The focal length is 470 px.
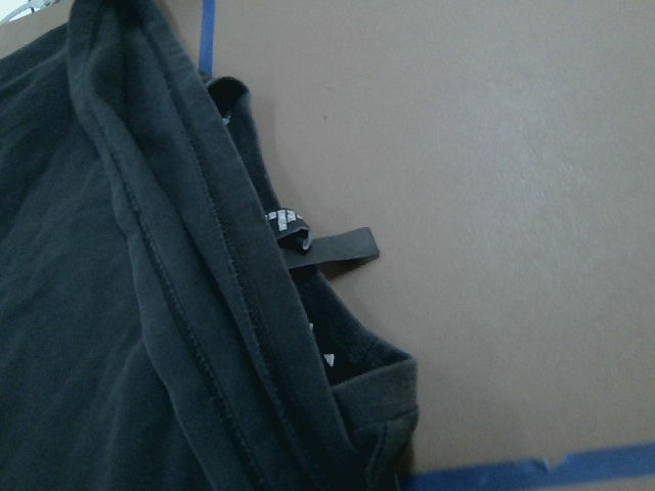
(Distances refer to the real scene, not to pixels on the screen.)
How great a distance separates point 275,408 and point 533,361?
0.095 m

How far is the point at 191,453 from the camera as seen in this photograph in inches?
7.16

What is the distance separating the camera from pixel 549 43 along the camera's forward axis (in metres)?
0.240

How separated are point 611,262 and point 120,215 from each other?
0.221 m

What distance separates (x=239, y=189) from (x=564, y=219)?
0.140 m

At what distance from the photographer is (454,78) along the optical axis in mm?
247

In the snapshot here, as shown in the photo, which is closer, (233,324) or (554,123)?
(233,324)

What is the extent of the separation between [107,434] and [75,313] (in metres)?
0.070

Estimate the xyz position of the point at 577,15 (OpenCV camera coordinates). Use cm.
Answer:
(12.9, -11.8, 24.4)

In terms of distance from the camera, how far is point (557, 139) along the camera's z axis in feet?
0.701

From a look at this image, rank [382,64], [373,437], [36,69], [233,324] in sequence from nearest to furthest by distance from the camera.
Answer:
[373,437] → [233,324] → [382,64] → [36,69]

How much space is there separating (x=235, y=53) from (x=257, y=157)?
0.095 metres

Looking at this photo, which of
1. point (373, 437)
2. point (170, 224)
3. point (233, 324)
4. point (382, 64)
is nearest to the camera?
point (373, 437)

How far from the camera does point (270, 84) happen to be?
0.283 m

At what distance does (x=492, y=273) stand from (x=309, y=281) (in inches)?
3.00

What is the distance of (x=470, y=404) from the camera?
0.561 feet

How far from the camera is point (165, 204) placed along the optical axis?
0.729 feet

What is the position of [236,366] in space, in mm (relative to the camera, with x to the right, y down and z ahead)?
(-34, 45, 175)

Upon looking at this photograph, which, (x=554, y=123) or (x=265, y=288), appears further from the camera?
(x=554, y=123)

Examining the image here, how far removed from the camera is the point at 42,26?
39.2 centimetres

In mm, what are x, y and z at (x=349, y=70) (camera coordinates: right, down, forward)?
(12, -99, 270)

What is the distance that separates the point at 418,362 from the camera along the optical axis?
18.2cm
